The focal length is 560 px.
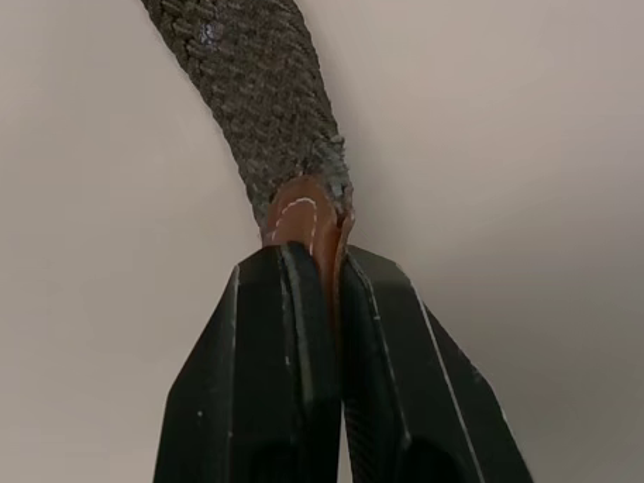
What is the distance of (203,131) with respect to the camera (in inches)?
4.68

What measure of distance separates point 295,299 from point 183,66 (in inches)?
2.81

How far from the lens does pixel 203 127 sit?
4.68 inches

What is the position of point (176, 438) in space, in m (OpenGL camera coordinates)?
(-0.016, -0.022, -0.061)

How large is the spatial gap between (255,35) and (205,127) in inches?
0.91

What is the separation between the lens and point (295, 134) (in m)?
0.100

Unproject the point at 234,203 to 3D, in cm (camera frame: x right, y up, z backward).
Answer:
(-1.9, 0.8, -12.0)

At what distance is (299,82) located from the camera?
103mm

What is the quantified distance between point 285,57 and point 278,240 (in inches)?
1.52

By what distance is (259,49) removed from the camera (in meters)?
0.106

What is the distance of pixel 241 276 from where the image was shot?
0.073 meters

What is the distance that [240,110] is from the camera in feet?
0.351

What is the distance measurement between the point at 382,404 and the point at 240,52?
75 mm

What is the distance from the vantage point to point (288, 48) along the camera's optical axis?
0.343 ft

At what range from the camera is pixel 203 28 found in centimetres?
11.0

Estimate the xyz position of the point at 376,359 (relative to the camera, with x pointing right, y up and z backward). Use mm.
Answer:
(6, -14, -65)
